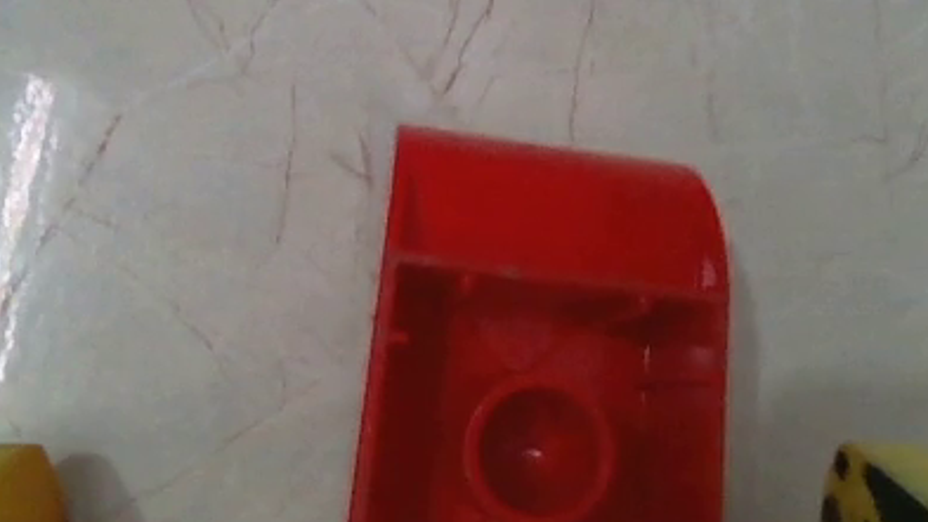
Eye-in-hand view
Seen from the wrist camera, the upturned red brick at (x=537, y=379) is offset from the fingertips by 0.01m to the right.
